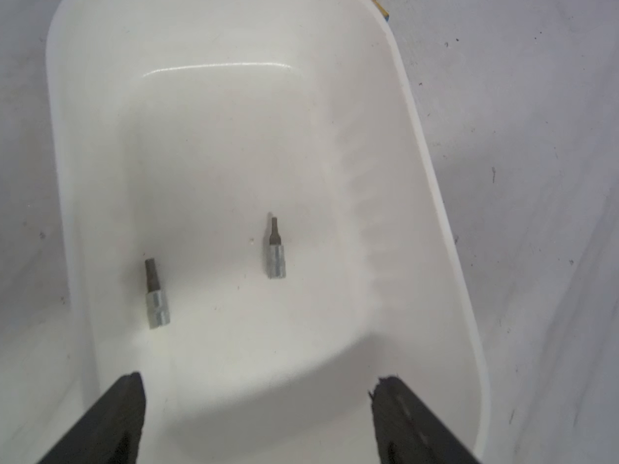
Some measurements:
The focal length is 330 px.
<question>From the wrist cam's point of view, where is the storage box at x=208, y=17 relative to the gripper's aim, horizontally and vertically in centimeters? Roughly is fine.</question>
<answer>Left 3 cm, up 9 cm.</answer>
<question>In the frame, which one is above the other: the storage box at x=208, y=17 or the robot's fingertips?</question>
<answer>The storage box at x=208, y=17.</answer>
